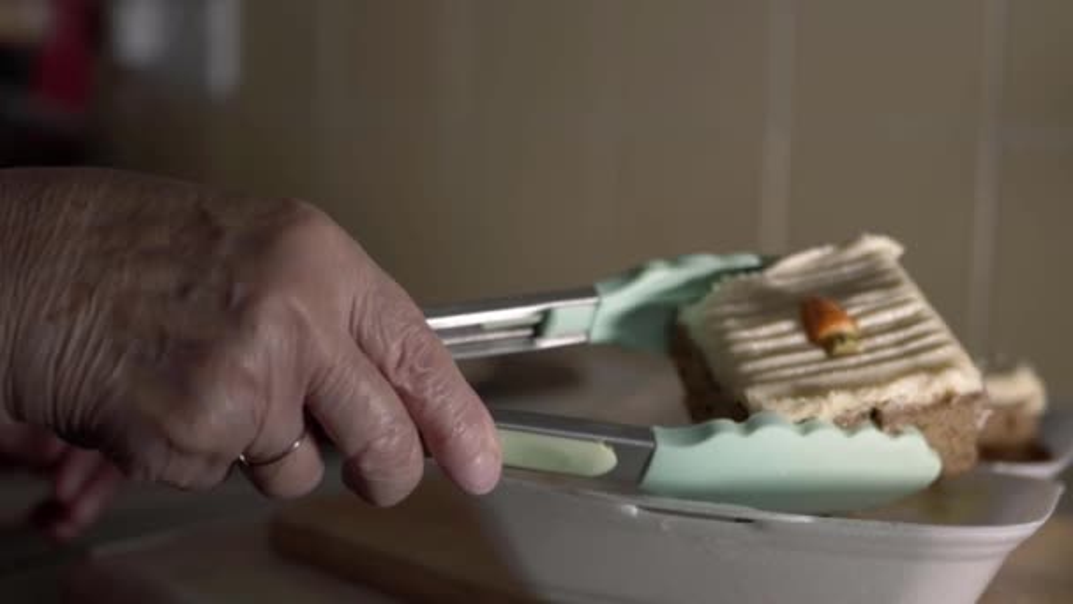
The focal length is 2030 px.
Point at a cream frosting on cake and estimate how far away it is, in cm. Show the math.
Location: (807, 369)
Edge pixels: (683, 324), (962, 348)
Apparent span = √((962 - 683)² + (348 - 324)²) = 280 px
Actual span ≈ 8.4 cm
Depth = focal length × actual span / apparent span = 2030 × 8.4 / 280 = 60.9 cm
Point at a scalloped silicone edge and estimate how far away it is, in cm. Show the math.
Location: (789, 465)
Edge pixels: (652, 461), (937, 468)
Apparent span = √((937 - 652)² + (468 - 461)²) = 285 px
Actual span ≈ 7.8 cm
Depth = focal length × actual span / apparent span = 2030 × 7.8 / 285 = 55.6 cm
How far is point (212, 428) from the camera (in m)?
0.499
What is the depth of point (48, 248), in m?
0.507
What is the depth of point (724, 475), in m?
0.549
